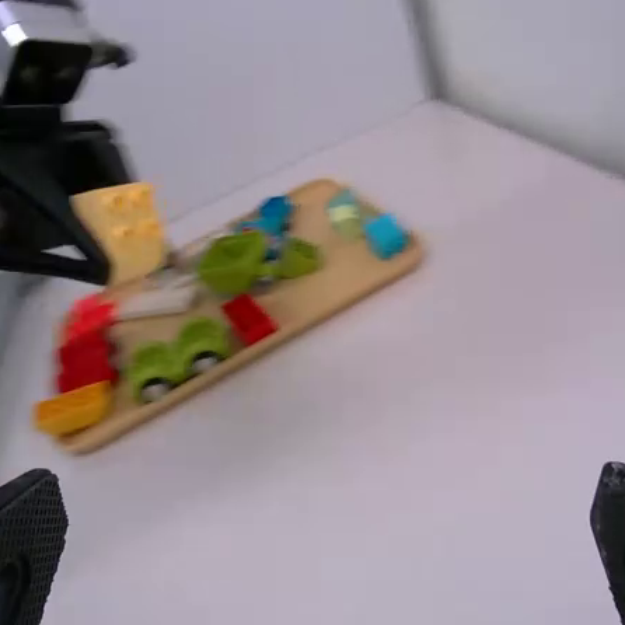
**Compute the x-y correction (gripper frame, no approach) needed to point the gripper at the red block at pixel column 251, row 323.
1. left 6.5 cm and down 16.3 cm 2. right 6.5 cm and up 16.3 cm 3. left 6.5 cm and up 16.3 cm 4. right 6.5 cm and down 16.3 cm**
1

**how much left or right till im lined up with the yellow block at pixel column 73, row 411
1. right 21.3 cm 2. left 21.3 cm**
2

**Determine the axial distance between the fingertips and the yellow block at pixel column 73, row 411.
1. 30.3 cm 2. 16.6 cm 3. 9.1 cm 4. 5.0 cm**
1

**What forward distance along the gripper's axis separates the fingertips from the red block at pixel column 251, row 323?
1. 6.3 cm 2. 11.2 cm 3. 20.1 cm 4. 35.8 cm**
4

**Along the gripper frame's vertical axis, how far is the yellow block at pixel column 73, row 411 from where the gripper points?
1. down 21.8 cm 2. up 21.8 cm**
1

